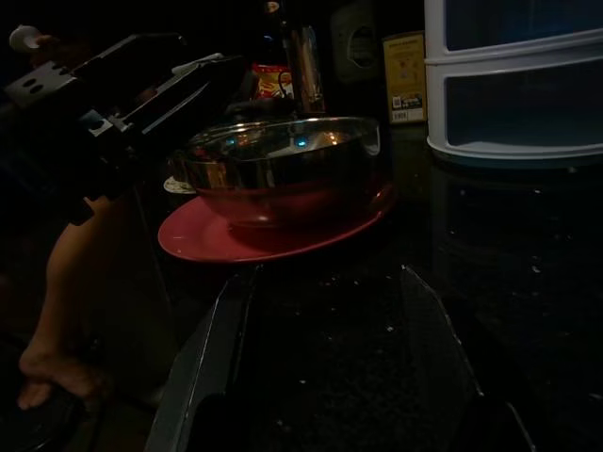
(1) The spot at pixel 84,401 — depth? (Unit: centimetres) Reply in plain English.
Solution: Seen from the camera, the spot at pixel 84,401 lies at a depth of 83.5 cm.
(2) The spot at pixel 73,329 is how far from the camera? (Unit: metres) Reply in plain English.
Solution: From the lens, the spot at pixel 73,329 is about 0.826 m away.
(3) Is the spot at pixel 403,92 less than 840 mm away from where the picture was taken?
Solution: yes
